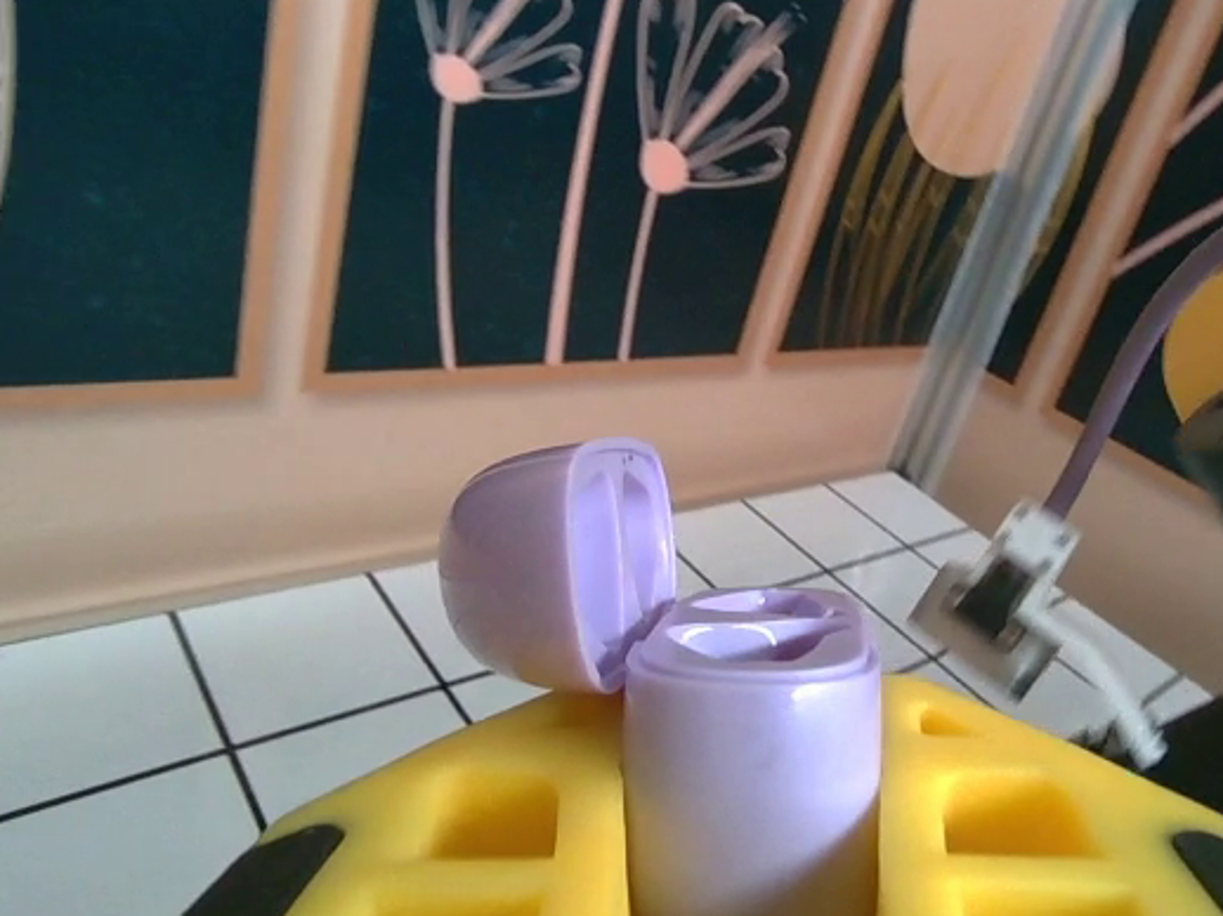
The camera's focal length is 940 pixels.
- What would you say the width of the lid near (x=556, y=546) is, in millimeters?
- 23 mm
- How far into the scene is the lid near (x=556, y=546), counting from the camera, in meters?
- 0.074 m
